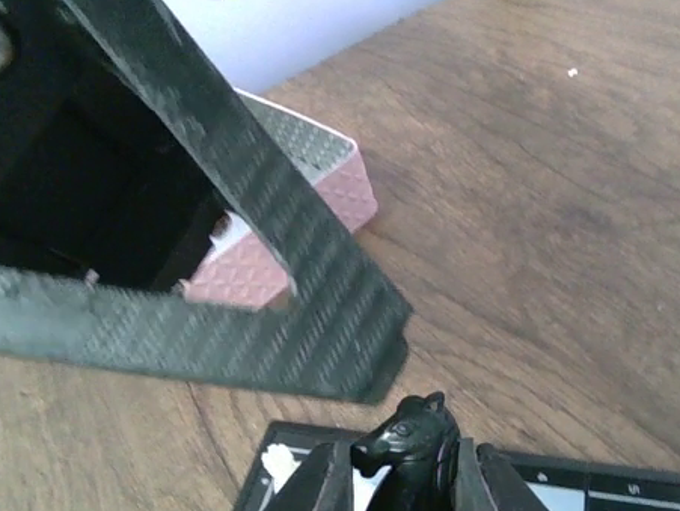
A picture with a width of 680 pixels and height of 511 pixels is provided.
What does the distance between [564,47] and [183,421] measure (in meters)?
0.405

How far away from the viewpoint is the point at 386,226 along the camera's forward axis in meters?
0.376

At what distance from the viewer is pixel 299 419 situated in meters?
0.292

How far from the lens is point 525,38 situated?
501 mm

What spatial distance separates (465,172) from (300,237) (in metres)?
0.333

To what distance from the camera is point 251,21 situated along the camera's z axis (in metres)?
0.589

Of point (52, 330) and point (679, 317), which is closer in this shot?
point (52, 330)

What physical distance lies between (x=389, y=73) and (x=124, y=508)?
396mm

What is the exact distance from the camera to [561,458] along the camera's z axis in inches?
8.84

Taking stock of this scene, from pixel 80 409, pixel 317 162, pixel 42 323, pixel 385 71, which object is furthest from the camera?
pixel 385 71

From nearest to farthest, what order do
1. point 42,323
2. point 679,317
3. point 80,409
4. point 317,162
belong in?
point 42,323 < point 679,317 < point 80,409 < point 317,162

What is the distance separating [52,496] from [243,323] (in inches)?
11.31

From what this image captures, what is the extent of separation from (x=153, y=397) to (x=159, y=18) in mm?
287

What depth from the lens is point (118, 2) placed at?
3.04 inches

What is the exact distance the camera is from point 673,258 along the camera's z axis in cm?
29.4

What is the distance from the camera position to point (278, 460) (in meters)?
0.231

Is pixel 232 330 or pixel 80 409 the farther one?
pixel 80 409

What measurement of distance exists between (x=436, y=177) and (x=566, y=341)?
16.0cm

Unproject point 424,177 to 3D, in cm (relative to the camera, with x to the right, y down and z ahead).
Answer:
(5.8, -5.4, 40.3)

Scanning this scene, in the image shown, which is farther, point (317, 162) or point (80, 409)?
point (317, 162)

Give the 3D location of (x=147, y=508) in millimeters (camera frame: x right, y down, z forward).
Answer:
(-91, 120, 283)

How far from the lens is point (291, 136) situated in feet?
1.437

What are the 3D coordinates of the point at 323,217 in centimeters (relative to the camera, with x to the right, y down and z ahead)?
(-0.2, -0.5, 7.8)
